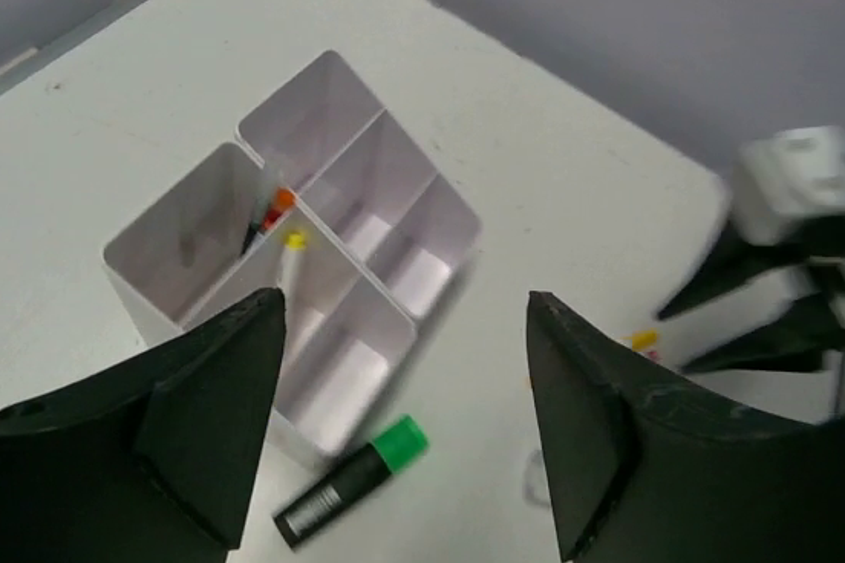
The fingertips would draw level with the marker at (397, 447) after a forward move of 57 millimetres.
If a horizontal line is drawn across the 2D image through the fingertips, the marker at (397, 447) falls below it.
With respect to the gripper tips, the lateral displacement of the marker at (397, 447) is 13 millimetres left.
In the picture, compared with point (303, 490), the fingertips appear higher.
